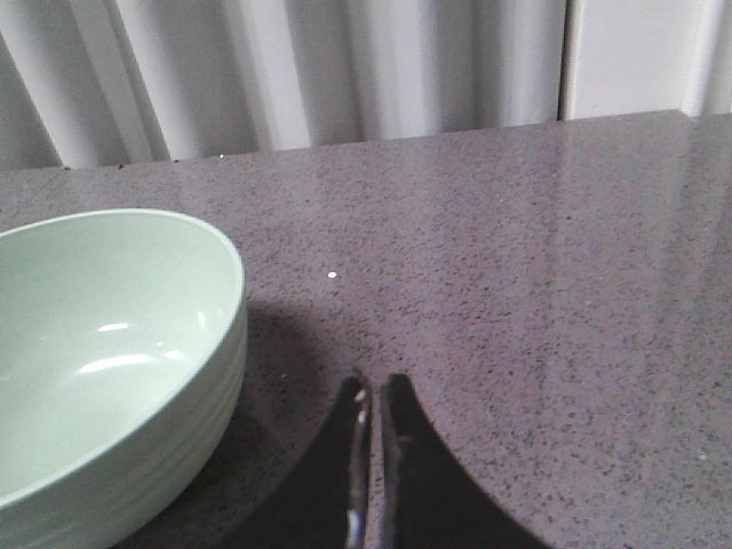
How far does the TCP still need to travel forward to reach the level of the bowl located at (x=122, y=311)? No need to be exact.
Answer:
Around 211 millimeters to go.
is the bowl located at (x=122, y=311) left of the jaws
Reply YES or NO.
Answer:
YES
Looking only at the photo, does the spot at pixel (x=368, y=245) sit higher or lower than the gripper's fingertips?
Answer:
In the photo, the spot at pixel (x=368, y=245) appears higher than the gripper's fingertips.
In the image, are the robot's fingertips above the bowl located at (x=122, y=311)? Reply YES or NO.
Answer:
NO.
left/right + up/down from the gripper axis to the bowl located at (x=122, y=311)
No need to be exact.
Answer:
Move 147 millimeters to the left and 76 millimeters down.
